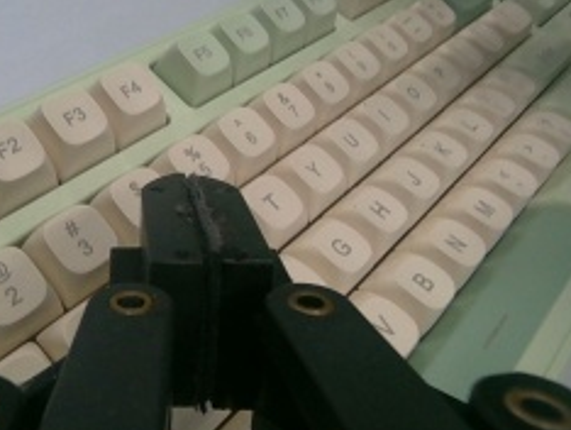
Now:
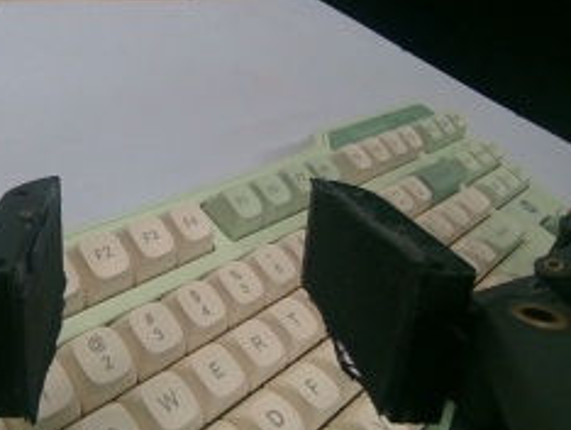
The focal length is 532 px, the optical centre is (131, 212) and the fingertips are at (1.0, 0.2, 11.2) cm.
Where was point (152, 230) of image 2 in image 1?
[77, 109]
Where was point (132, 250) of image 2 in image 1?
[49, 139]
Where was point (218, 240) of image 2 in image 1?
[173, 109]
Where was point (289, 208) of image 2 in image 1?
[267, 57]
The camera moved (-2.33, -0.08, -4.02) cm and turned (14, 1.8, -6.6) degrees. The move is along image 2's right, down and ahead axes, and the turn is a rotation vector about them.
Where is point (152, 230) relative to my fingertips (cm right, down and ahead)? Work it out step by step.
Match in image 1: (77, 109)
Lens distortion: small
Without the rotation = (77, 109) rotated by (-14, -1.8, 6.6) degrees = (66, 233)
Parallax in x = 66 - 152 = -86 px
Pixels from centre = 66 - 131 = -65 px
Depth = (focal length · move right - pixels from centre · move ahead) / parallax = (532 · (-2.33) - (-65) · (-4.02)) / (-86) = (-1239.56 - 261.3) / (-86) = -1500.86 / (-86) = 17.5 cm
Right of the camera = (x - centre x) · depth / focal length = (152 - 131) · 17.5 / 532 = 0.7 cm
Down from the camera = (y - centre y) · depth / focal length = (230 - 212) · 17.5 / 532 = 0.6 cm
Offset = (right, down, depth) - fingertips = (0.7, 0.6, 17.5) - (1.0, 0.2, 11.2) = (-0.3, 0.4, 6.3) cm
Between the fingers? no
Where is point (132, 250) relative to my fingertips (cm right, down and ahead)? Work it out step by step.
Match in image 1: (49, 139)
Lens distortion: small
Without the rotation = (49, 139) rotated by (-14, -1.8, 6.6) degrees = (34, 259)
Parallax in x = 34 - 132 = -98 px
Pixels from centre = 34 - 131 = -97 px
Depth = (focal length · move right - pixels from centre · move ahead) / parallax = (532 · (-2.33) - (-97) · (-4.02)) / (-98) = (-1239.56 - 389.94) / (-98) = -1629.5 / (-98) = 16.6 cm
Right of the camera = (x - centre x) · depth / focal length = (132 - 131) · 16.6 / 532 = 0.0 cm
Down from the camera = (y - centre y) · depth / focal length = (250 - 212) · 16.6 / 532 = 1.2 cm
Offset = (right, down, depth) - fingertips = (0.0, 1.2, 16.6) - (1.0, 0.2, 11.2) = (-1.0, 1.0, 5.4) cm
Between the fingers? no
